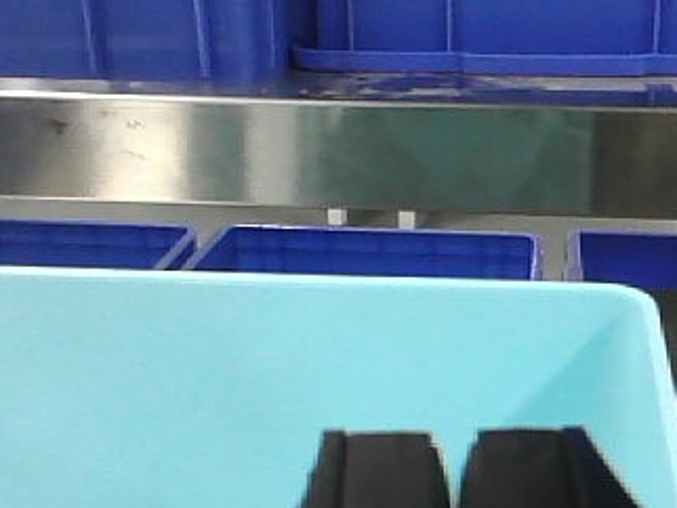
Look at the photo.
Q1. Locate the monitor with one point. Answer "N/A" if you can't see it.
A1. N/A

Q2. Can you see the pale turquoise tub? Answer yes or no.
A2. yes

